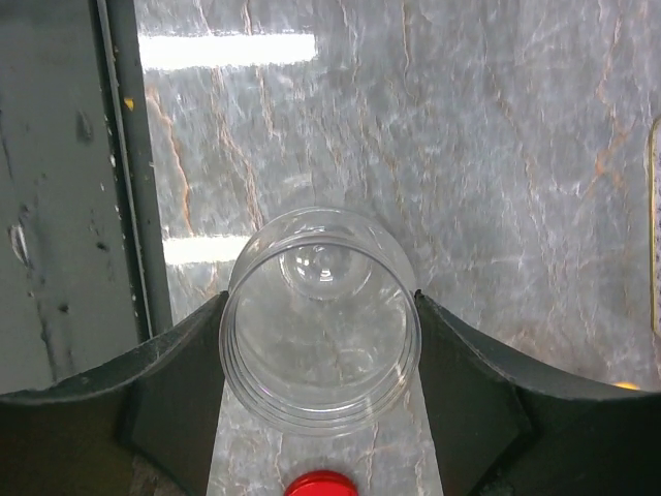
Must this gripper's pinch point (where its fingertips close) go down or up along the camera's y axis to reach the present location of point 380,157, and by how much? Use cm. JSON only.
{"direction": "up", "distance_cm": 8.0}

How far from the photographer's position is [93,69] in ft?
0.776

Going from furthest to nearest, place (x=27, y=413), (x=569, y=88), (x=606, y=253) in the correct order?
(x=606, y=253)
(x=569, y=88)
(x=27, y=413)

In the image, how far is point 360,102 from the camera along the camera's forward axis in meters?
0.253

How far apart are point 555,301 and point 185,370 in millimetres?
290

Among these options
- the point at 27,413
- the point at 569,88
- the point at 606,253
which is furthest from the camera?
the point at 606,253

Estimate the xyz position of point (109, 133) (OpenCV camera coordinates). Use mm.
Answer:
(-135, -71, 247)

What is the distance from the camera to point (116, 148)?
25.0 cm

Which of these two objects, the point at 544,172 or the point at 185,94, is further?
the point at 544,172

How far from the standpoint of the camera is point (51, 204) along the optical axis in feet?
0.824

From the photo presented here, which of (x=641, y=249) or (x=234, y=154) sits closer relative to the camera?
(x=234, y=154)

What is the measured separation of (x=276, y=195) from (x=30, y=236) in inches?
6.22

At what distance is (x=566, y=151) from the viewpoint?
27.0cm

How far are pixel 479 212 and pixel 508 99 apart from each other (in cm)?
7.4

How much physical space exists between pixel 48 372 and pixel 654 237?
1.432 feet

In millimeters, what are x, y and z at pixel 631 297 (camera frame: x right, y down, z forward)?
(228, 36, 300)

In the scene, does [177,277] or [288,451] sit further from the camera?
[288,451]

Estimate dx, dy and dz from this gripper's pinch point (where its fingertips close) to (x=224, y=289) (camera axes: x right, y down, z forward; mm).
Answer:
(-69, 7, 125)

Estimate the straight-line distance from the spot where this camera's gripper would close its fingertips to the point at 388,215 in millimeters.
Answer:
137

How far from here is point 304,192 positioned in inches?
10.37

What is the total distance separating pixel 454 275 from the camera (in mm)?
285

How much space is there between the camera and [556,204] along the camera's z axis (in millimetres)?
278

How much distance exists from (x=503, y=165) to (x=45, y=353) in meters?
0.335

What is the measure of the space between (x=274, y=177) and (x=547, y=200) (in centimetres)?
18.8

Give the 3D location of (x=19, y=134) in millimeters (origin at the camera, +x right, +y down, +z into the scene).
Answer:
(-186, -69, 240)

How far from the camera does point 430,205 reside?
27.2 cm

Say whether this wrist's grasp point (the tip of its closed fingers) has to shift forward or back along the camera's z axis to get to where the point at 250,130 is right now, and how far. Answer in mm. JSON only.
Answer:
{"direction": "forward", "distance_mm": 103}
